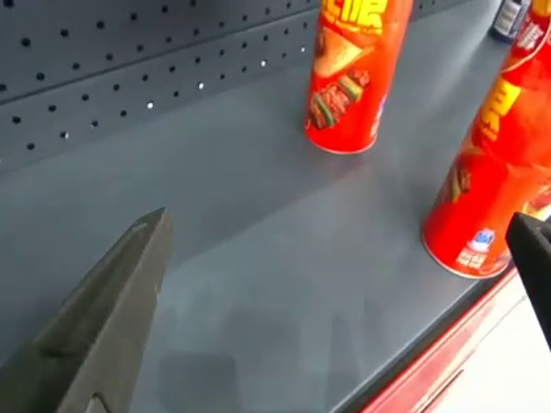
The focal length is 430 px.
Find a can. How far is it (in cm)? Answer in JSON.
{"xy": [361, 25], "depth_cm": 28.5}
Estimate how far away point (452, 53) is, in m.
0.498
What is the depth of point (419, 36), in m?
0.519
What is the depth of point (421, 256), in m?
0.305
